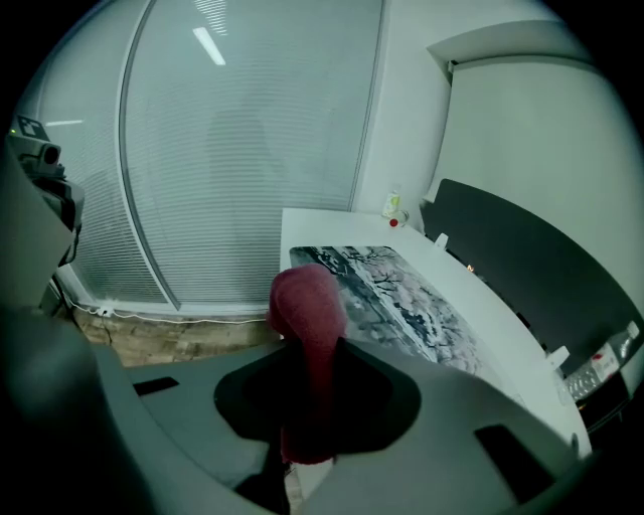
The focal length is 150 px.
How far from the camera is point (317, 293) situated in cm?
11.3

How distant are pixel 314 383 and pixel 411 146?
37.09 inches

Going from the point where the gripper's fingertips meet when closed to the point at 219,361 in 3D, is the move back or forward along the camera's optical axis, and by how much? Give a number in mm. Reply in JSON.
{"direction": "back", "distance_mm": 52}

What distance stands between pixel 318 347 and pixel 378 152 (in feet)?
2.640

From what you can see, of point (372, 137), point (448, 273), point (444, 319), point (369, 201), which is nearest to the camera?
point (444, 319)

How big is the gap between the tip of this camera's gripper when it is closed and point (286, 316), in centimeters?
2.2

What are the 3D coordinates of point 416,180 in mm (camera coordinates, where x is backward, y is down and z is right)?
(-698, -436, 519)

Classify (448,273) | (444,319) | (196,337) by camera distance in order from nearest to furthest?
1. (444,319)
2. (448,273)
3. (196,337)

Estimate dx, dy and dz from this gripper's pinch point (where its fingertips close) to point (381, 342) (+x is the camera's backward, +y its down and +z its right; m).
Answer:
(-0.080, 0.061, 0.091)

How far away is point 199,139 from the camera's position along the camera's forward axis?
17.26 inches

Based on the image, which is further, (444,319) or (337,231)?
(337,231)

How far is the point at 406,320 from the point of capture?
0.221m

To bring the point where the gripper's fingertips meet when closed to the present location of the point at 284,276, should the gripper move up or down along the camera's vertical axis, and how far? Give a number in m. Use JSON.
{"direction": "up", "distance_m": 0.040}

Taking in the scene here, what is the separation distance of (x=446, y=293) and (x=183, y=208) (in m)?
1.058

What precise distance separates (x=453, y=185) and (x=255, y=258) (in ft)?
3.211

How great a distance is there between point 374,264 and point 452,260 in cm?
34.9

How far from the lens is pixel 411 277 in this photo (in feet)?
1.069

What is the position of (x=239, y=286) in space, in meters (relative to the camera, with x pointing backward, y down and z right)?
(-0.904, 0.167, -0.521)

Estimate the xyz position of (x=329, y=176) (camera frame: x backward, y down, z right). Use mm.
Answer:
(-662, -394, 40)

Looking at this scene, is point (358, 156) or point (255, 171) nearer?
point (255, 171)

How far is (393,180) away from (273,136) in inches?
23.86

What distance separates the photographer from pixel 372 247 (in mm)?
423

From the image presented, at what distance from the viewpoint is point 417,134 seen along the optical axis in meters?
0.555

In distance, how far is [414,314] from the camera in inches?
9.16

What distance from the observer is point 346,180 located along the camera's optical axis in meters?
0.685

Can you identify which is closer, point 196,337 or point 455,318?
point 455,318

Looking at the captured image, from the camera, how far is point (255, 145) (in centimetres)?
52.2
